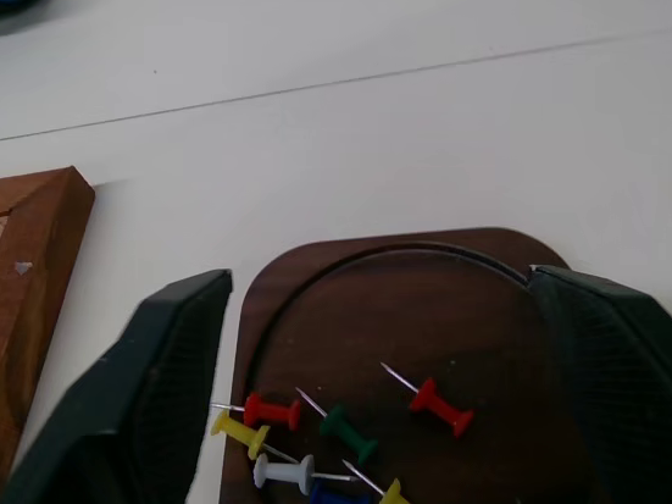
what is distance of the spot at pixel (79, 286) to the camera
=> 17.4 cm
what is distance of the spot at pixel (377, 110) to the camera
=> 21.1 cm
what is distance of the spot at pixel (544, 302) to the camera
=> 10.0 cm
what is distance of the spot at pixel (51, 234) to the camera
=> 17.4 cm
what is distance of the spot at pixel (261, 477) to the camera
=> 13.3 cm
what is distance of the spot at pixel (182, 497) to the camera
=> 7.4 cm
